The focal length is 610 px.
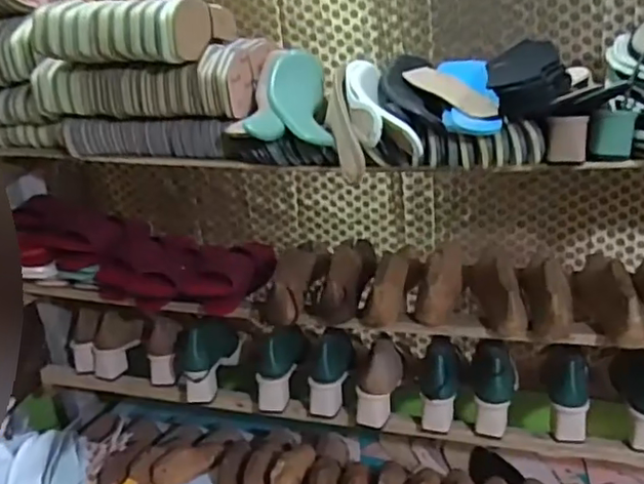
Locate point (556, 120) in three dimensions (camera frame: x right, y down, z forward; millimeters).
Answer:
(289, -150, 750)

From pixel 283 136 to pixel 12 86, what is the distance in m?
0.474

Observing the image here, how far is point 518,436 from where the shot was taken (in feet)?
3.218

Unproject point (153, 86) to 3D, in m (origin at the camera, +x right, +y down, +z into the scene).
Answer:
(-0.249, -0.229, 0.897)

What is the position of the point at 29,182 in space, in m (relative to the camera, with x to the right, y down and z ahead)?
(-0.555, -0.114, 1.152)

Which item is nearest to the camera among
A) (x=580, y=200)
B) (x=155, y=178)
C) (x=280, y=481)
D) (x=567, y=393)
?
(x=567, y=393)

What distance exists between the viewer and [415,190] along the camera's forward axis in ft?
4.010

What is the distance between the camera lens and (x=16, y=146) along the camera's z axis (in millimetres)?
1034

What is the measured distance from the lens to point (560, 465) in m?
1.218

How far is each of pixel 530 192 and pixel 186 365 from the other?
71.3 centimetres

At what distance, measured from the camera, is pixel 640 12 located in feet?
3.304

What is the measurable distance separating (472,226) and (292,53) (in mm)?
504

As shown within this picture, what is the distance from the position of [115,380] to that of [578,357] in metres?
0.846

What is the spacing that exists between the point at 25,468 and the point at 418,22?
3.291ft

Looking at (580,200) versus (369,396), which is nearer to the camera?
(369,396)

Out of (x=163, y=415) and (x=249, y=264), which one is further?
(x=163, y=415)

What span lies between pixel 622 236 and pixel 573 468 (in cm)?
47.1

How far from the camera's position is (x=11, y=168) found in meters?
1.101

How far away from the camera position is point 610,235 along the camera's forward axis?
1143 mm

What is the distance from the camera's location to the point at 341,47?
1.169 m

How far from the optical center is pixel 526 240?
1.187 metres

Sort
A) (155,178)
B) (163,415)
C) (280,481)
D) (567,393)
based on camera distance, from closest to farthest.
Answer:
(567,393)
(280,481)
(155,178)
(163,415)

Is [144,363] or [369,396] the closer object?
[369,396]
